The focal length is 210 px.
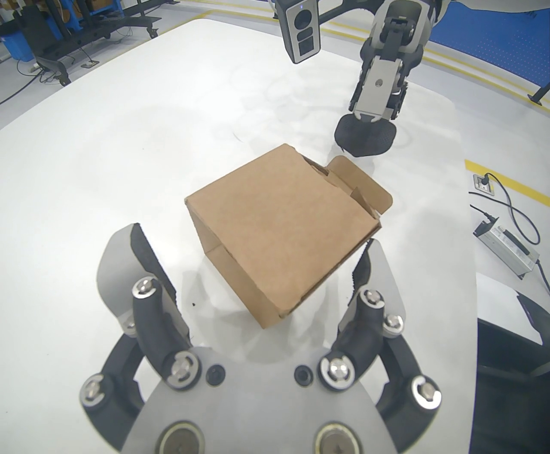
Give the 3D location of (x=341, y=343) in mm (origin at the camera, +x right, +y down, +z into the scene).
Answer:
(27, 39, 70)

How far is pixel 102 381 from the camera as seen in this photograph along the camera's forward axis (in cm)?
6.2

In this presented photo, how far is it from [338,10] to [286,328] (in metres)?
0.321

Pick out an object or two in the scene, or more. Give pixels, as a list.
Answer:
- power adapter [507,249]

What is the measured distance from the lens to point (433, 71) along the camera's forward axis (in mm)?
1863

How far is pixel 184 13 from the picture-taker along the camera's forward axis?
2285 millimetres

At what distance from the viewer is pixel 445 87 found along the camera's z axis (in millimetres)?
1718

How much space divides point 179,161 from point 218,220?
6.56 inches

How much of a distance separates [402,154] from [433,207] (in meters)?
0.088

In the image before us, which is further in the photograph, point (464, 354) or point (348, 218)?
point (464, 354)

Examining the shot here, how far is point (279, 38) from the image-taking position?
43.4cm

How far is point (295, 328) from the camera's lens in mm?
161

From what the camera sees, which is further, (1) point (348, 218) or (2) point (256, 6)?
(2) point (256, 6)

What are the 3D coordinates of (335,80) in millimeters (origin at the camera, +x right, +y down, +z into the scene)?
(131, -271, 360)

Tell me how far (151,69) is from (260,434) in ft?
1.523

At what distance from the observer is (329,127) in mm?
290

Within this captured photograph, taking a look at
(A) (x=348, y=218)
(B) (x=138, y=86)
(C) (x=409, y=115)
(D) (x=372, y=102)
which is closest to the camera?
(A) (x=348, y=218)

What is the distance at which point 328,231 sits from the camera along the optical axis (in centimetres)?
10.7
